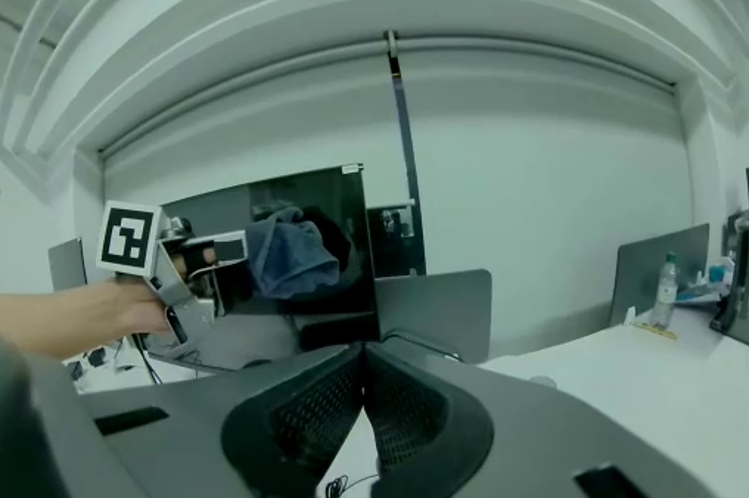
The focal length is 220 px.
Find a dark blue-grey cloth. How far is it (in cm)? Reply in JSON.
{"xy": [289, 261], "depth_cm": 22.7}
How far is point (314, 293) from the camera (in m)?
0.335
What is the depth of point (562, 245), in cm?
67.5
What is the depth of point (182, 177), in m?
0.815
